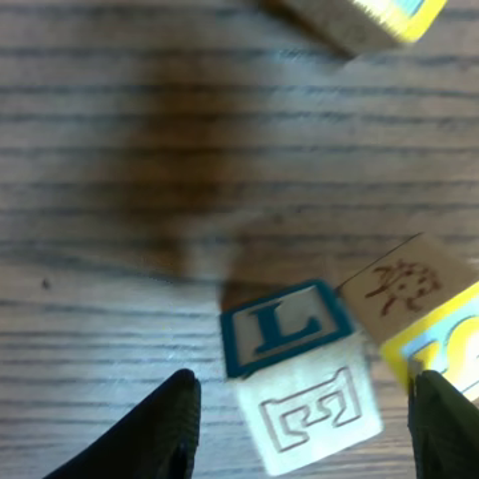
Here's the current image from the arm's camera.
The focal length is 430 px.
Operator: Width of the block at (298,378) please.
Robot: 0.028 meters
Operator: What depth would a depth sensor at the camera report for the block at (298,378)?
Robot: 0.091 meters
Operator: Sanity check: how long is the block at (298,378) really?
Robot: 0.040 meters
